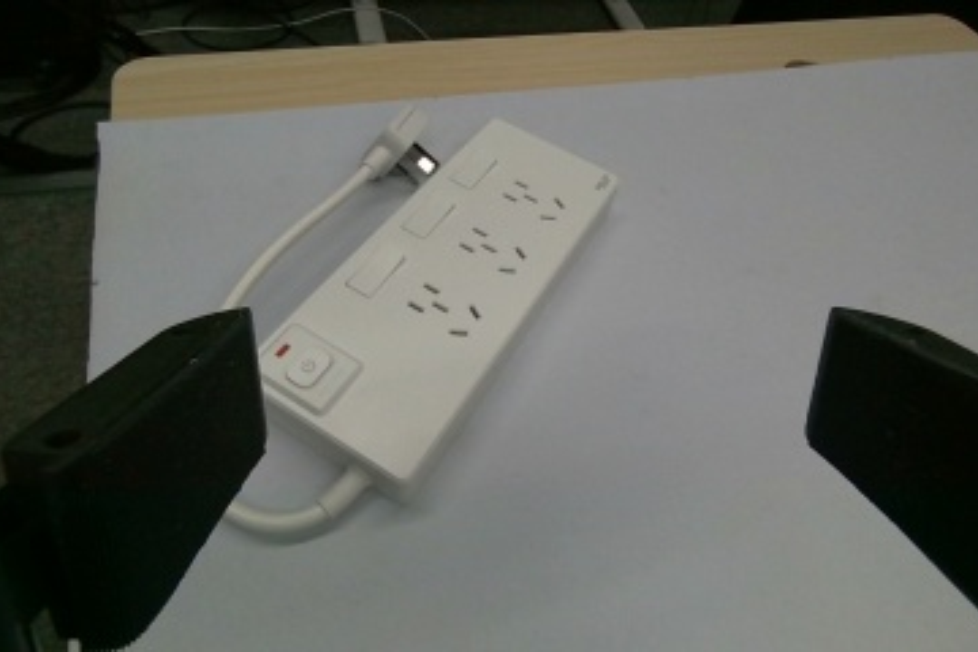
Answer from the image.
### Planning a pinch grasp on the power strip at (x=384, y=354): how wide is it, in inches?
3.4

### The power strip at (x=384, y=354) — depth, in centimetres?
25.1

